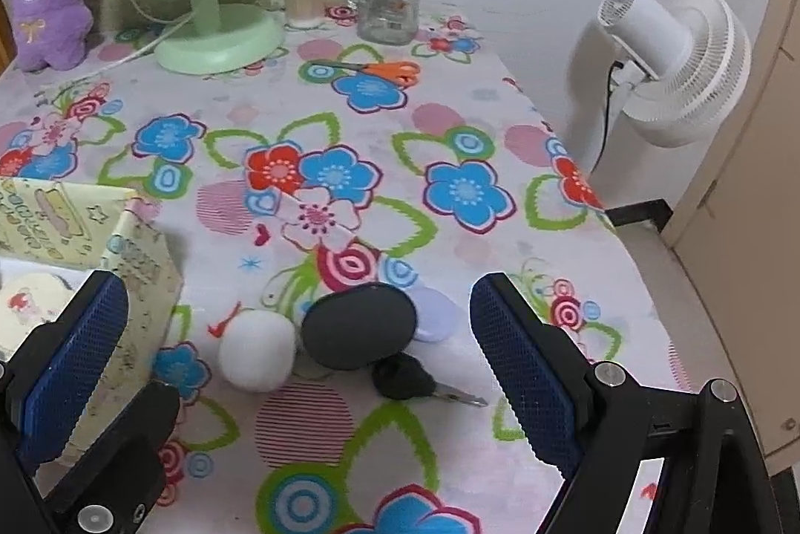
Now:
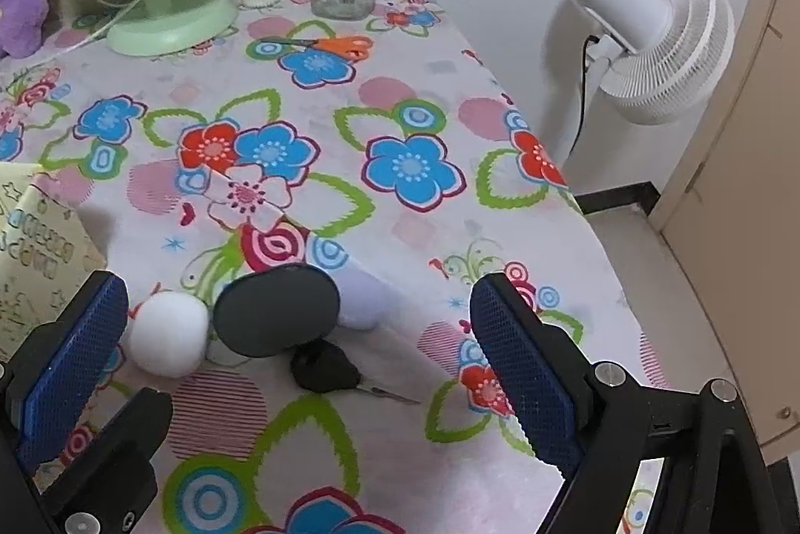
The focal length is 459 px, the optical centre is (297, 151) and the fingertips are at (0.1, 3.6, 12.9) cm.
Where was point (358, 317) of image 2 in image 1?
[432, 331]
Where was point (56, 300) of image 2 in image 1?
[145, 321]
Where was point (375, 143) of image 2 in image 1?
[433, 168]
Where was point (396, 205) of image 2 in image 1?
[456, 227]
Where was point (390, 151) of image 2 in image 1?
[447, 176]
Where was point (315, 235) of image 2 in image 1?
[386, 256]
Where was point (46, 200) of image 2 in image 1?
[141, 225]
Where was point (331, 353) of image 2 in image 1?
[408, 364]
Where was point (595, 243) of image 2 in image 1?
[629, 261]
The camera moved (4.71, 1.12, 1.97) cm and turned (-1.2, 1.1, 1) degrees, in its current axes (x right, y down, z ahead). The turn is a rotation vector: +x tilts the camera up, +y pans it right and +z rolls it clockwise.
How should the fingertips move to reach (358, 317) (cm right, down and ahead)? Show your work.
In image 1: (432, 331)
Lens distortion: too large to triangulate
Depth: about 25.4 cm
Right of the camera: about 3.6 cm
Down from the camera: about 9.7 cm
From the fingertips = (right, down, depth) - fingertips = (3.6, 9.7, 25.4) - (0.1, 3.6, 12.9) = (3.5, 6.1, 12.5) cm
If I closed now, would that point be between the fingertips? no
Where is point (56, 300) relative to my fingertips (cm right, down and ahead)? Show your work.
In image 1: (145, 321)
Lens distortion: too large to triangulate
Depth: about 23.2 cm
Right of the camera: about -14.1 cm
Down from the camera: about 8.7 cm
From the fingertips = (right, down, depth) - fingertips = (-14.1, 8.7, 23.2) - (0.1, 3.6, 12.9) = (-14.2, 5.1, 10.3) cm
If I closed now, would that point be between the fingertips? no
